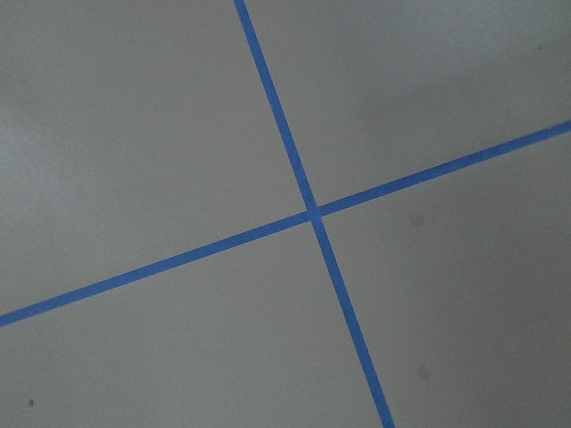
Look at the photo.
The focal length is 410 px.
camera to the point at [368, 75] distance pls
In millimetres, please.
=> 401
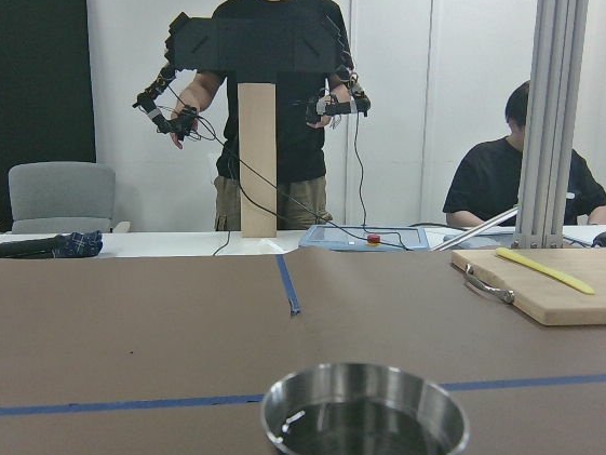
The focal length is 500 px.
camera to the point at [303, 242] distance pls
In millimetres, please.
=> 1173
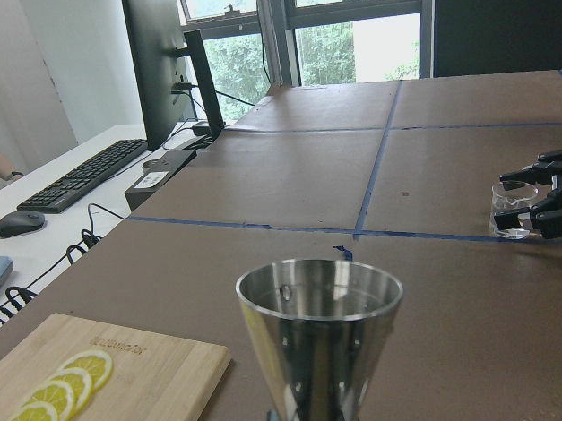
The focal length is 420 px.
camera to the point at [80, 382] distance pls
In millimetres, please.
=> 388
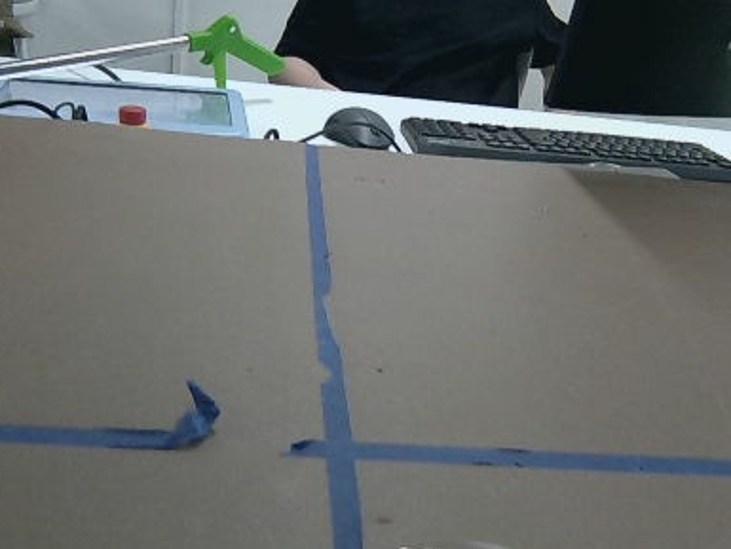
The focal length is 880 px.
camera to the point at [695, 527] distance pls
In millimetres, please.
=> 307
